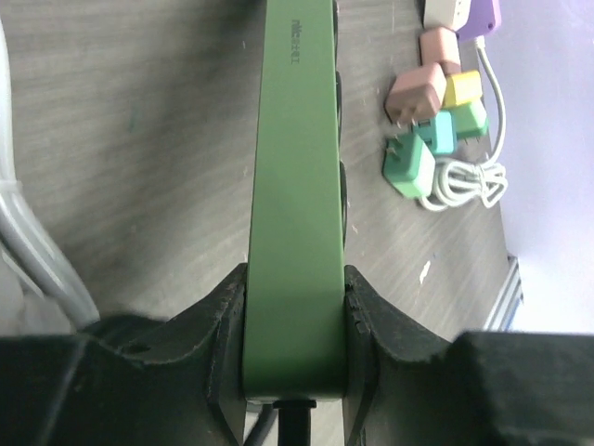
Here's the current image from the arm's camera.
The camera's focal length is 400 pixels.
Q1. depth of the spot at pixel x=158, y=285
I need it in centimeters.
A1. 18.3 cm

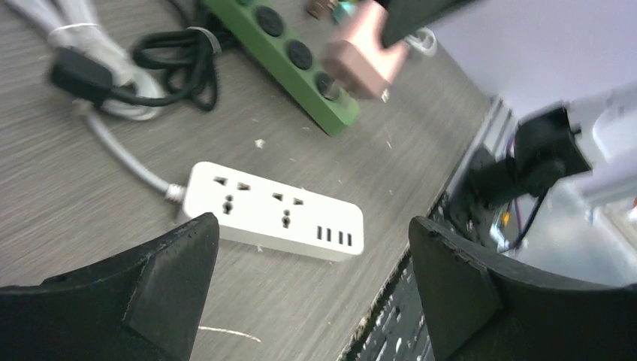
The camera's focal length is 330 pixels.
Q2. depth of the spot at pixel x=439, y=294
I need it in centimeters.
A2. 11.2 cm

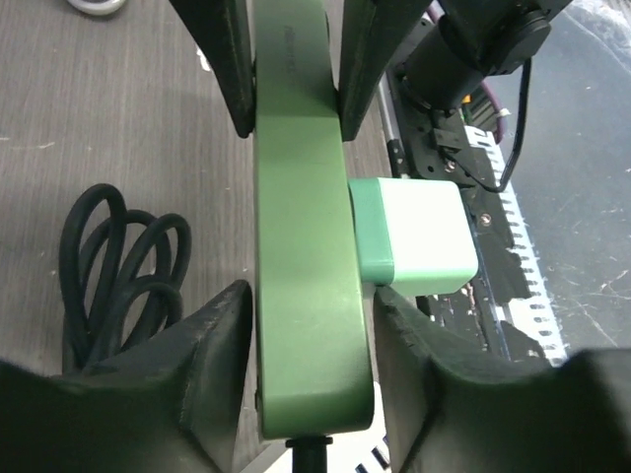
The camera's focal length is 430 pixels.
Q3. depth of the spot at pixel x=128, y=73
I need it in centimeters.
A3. 28.4 cm

